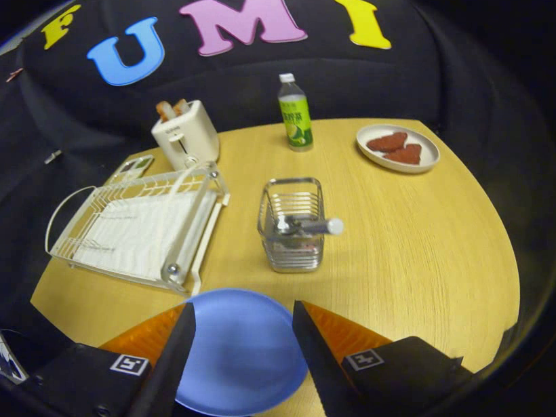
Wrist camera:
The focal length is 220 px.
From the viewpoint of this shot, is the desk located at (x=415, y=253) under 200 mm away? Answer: no
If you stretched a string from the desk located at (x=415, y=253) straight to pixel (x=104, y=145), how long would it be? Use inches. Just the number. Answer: 45
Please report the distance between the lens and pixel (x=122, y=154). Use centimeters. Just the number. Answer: 79
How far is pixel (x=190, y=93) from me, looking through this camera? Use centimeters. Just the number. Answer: 62
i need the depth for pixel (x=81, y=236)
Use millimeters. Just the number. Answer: 430
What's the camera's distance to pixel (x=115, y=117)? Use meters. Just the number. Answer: 0.65
